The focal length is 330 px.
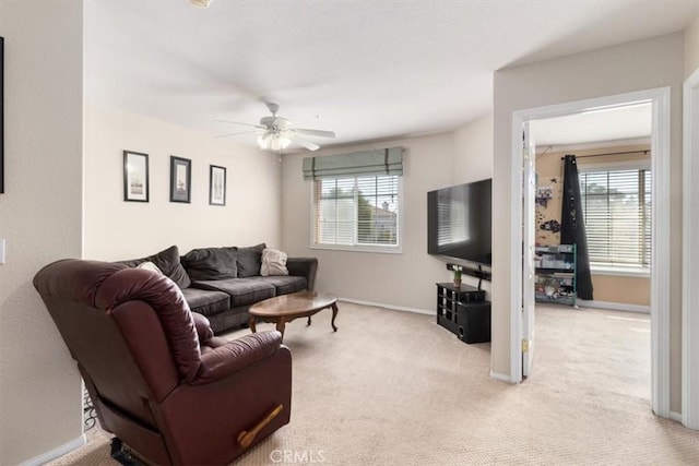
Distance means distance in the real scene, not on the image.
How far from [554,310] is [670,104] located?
347cm

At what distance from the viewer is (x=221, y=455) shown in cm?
153

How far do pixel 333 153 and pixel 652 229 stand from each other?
158 inches

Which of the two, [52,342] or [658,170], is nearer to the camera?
[52,342]

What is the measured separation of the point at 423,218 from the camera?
456 cm

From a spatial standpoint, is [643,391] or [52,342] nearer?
[52,342]

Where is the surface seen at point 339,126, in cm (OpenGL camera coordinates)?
(-13, 133, -407)

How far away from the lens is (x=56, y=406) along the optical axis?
167 cm

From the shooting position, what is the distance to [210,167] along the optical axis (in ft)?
14.9

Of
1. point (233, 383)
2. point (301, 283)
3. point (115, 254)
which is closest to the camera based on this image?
point (233, 383)

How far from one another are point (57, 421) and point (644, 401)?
3.62 m

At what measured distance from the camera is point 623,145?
186 inches

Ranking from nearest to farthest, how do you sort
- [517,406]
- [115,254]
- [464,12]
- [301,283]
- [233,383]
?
1. [233,383]
2. [464,12]
3. [517,406]
4. [115,254]
5. [301,283]

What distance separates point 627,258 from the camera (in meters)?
4.83

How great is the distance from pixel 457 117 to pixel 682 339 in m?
2.74

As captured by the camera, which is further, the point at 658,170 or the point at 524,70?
the point at 524,70

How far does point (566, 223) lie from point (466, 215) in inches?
98.2

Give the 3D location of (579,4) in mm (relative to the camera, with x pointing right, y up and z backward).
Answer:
(1259, 1250, -1789)

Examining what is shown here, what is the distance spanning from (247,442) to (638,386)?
2865 millimetres

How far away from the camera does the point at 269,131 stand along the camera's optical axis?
125 inches

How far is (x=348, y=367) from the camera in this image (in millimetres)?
2793

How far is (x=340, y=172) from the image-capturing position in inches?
199

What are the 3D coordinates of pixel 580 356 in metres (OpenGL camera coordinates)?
(2.19, -1.17, -3.10)
